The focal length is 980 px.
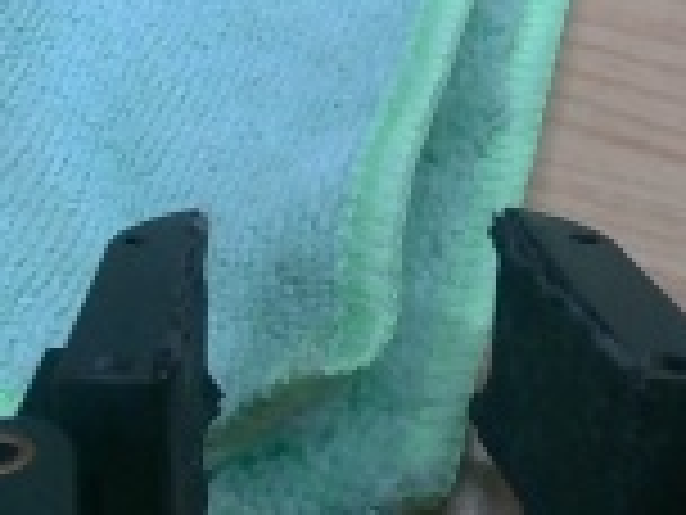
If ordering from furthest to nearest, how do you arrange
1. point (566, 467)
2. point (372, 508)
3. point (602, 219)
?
point (602, 219) → point (372, 508) → point (566, 467)

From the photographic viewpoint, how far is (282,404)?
0.099 metres

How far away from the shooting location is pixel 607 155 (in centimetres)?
13.8

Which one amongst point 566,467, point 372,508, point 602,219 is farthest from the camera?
point 602,219

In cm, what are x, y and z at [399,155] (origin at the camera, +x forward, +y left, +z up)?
(11.4, -0.6, 1.2)

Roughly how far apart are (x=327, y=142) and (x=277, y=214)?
1.9cm

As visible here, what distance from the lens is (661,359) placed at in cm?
7.4

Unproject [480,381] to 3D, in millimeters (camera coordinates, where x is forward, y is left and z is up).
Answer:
(103, -14, -13)

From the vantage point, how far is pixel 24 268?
120 mm

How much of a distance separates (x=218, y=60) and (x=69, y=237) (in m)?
0.041

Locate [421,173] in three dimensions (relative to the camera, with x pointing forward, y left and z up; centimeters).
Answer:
(13.5, -1.1, 1.1)

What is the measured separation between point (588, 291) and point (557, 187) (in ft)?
0.179

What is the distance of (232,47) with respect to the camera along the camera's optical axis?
15.1 centimetres

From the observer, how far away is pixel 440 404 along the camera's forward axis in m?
0.108

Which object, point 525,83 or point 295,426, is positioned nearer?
point 295,426

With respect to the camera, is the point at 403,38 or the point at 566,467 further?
the point at 403,38

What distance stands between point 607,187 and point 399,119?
0.106ft

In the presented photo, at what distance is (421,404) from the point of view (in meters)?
0.107

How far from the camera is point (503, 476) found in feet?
0.374

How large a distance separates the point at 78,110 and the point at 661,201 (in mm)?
84

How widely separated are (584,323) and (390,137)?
4.6 cm

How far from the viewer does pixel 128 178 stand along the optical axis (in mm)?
131
